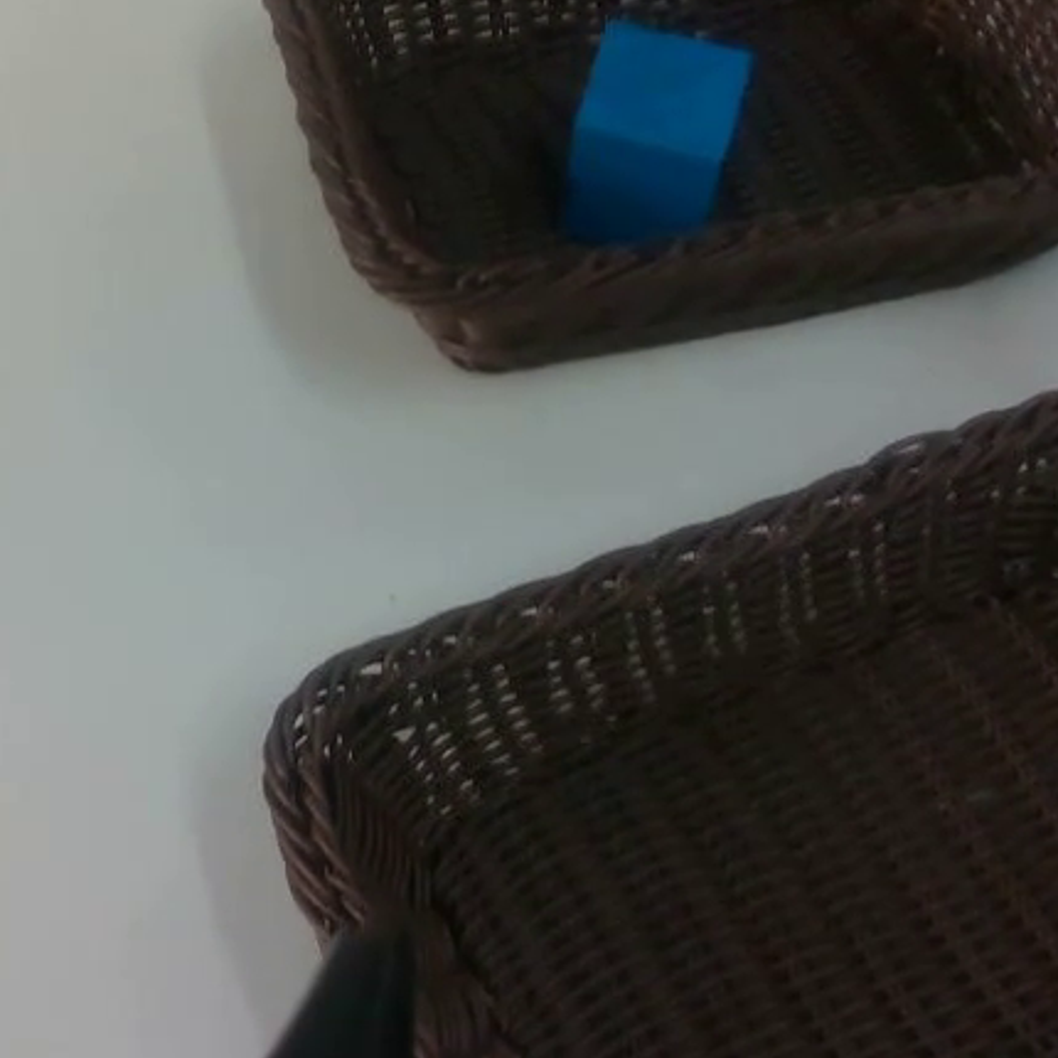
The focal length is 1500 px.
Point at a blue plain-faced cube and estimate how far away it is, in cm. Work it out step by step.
Position in the image: (663, 99)
Edge pixels: (577, 125), (723, 161)
Size in pixels = √((723 − 577)² + (161 − 125)²) = 150 px
Real size ≈ 4.8 cm
Depth = focal length × real size / size in pixels = 1500 × 4.8 / 150 = 48.0 cm
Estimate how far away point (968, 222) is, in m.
0.47
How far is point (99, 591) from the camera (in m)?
0.47
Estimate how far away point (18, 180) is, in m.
0.56
